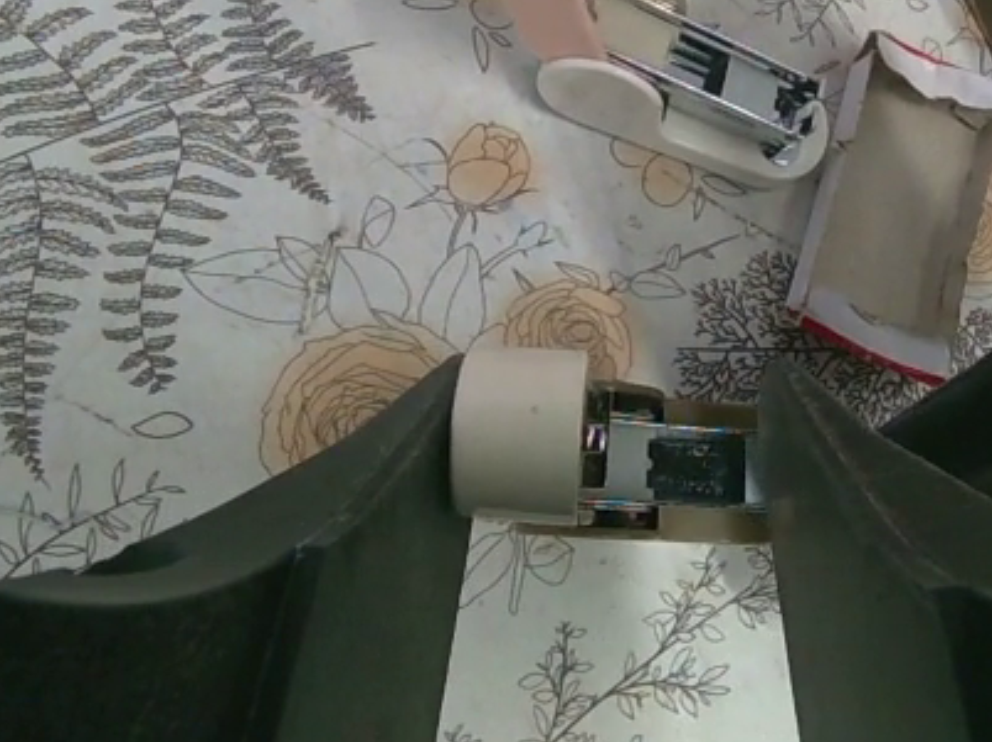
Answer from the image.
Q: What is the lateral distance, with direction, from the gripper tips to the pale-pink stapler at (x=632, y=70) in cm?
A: 0.2 centimetres to the right.
